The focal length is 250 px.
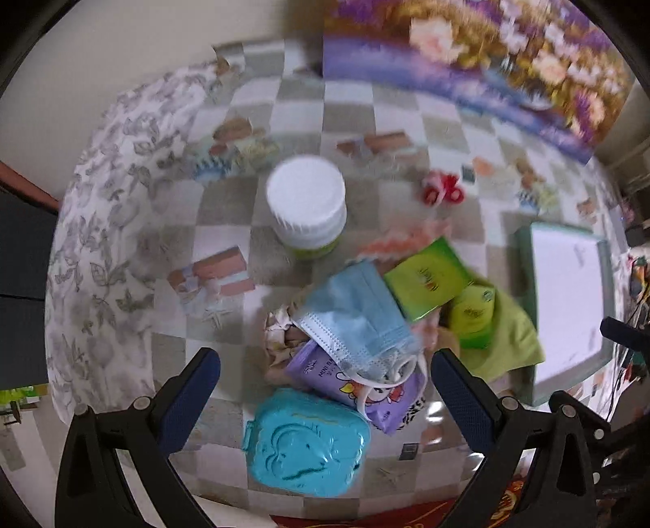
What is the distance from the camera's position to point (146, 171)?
27.4 centimetres

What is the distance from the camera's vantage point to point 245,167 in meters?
0.275

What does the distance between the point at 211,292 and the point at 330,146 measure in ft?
0.742

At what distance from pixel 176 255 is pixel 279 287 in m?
0.137

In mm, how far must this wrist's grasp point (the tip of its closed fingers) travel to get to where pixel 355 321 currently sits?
74

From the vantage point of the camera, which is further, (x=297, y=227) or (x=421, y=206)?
(x=421, y=206)

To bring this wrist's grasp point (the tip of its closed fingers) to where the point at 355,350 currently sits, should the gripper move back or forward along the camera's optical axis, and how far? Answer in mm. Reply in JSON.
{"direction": "forward", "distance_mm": 66}

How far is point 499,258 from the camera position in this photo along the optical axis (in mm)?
269

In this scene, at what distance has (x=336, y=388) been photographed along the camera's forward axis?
19.7 centimetres

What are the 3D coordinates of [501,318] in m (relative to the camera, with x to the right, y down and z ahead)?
(0.197, 0.044, 0.222)

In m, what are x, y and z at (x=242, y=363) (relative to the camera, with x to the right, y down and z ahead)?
(-0.090, 0.094, 0.254)

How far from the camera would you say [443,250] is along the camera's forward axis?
7.87 inches

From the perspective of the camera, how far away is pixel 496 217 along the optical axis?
10.78 inches

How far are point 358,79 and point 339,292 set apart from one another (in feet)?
1.054

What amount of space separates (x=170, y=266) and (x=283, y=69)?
0.346m

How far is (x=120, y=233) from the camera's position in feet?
0.869

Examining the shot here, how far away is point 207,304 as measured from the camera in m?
0.259

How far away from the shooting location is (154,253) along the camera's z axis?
0.863 feet

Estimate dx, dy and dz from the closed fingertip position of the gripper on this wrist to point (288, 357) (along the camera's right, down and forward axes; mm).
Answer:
(-33, 39, 94)

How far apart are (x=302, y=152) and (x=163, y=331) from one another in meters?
0.278

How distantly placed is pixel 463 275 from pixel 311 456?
0.198 metres

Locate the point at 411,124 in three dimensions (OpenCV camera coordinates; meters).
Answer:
(0.122, -0.216, 0.284)

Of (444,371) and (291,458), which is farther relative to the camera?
(291,458)

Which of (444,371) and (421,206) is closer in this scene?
(444,371)

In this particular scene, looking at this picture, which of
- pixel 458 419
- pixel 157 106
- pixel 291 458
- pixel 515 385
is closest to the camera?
pixel 458 419

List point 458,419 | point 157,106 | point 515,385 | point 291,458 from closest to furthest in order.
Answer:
point 458,419 → point 291,458 → point 515,385 → point 157,106

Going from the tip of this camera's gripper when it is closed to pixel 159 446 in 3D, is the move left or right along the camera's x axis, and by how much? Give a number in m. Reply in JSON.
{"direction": "left", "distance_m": 0.048}
